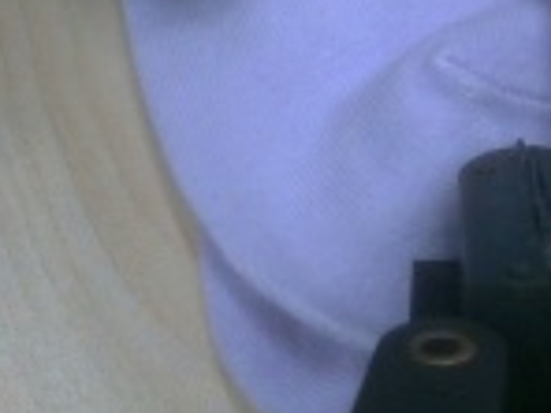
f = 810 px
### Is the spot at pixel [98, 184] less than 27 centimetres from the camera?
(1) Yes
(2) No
1

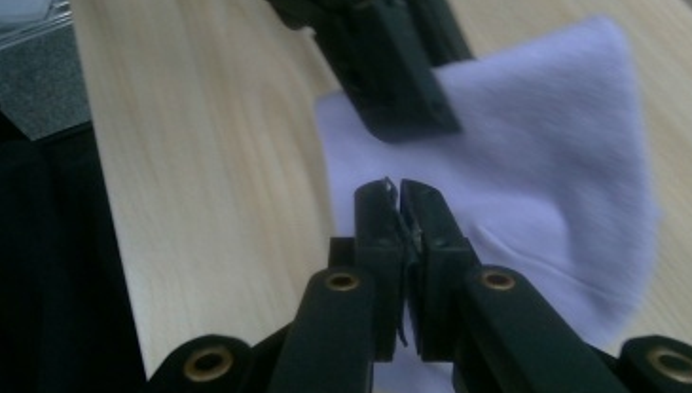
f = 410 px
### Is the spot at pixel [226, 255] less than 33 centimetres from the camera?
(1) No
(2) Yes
2

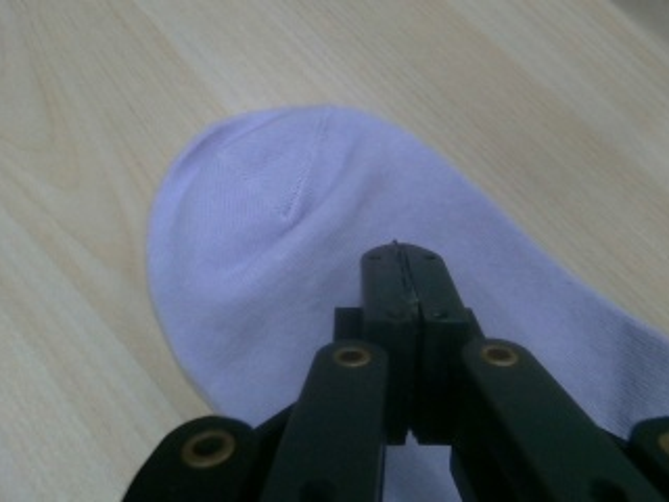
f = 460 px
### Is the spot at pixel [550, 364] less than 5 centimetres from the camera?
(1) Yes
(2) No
2

